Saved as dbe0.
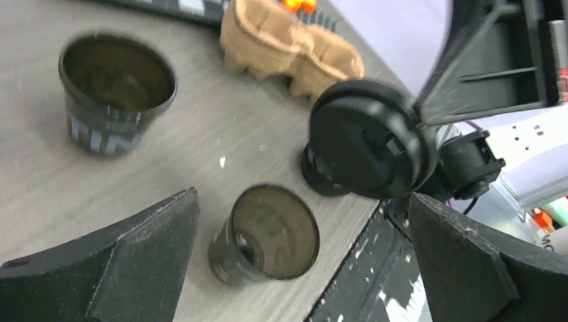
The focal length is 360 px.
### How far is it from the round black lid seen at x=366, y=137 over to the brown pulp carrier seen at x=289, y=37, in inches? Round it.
13

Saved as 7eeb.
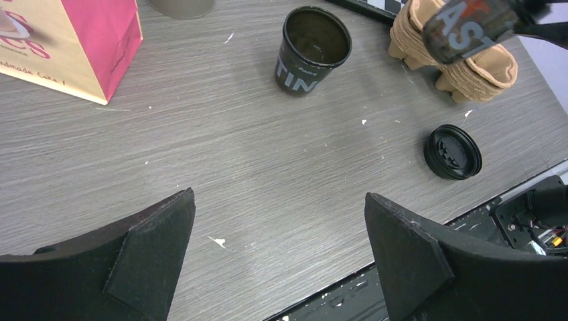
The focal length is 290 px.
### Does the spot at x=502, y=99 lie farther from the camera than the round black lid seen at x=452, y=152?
Yes

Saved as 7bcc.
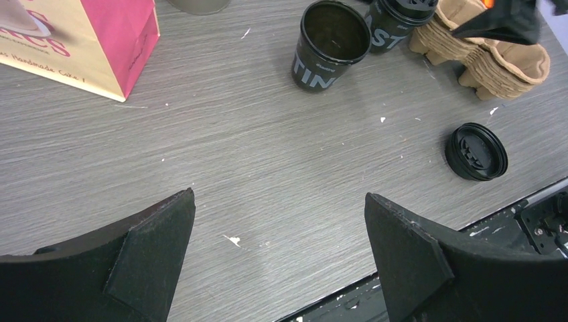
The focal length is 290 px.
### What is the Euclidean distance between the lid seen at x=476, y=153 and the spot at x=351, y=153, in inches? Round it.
8

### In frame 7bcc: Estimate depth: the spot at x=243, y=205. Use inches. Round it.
14

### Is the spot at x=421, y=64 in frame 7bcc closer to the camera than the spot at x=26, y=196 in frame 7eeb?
No

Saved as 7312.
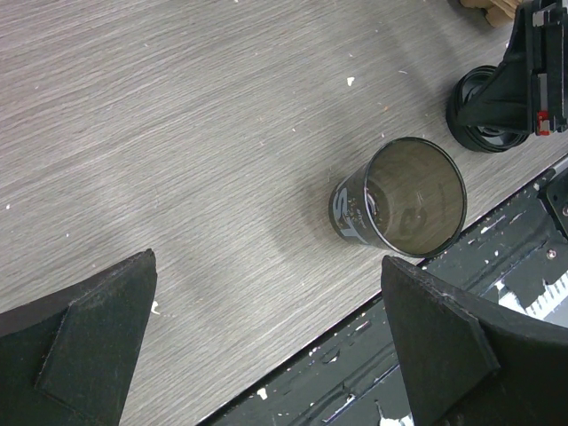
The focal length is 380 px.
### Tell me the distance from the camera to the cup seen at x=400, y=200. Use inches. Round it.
14

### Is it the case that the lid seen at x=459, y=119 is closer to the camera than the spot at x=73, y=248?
No

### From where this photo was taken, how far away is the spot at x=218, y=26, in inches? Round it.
14

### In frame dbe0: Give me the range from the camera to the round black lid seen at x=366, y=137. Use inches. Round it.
8

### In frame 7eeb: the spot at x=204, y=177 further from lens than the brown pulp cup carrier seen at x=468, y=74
No

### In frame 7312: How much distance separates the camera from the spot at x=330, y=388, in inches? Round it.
13

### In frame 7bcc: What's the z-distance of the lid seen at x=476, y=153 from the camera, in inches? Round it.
18

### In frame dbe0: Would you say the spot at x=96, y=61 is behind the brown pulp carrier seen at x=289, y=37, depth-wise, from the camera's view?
No

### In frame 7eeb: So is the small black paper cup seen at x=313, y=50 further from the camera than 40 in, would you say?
No

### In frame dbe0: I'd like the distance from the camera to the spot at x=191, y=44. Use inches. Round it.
20

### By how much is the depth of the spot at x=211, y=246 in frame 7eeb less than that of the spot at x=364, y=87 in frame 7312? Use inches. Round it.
2

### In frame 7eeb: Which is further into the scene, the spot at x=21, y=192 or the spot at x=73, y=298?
spot at x=21, y=192

